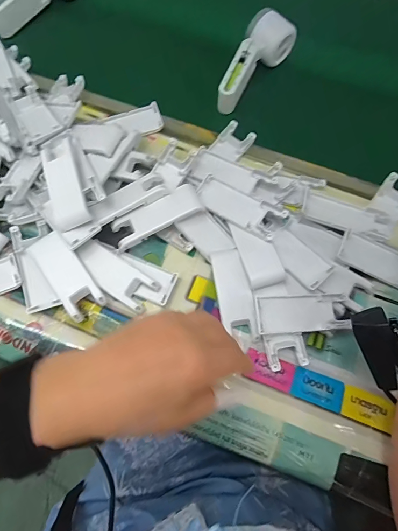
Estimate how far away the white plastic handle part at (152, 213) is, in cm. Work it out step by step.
Endpoints: (118, 246), (201, 203)
Actual size ≈ 10.5 cm
Apparent size = √((201 − 118)² + (246 − 203)²) = 93 px
Focal length ≈ 350 px
Depth = focal length × actual size ÷ apparent size = 350 × 10.5 ÷ 93 = 39.5 cm
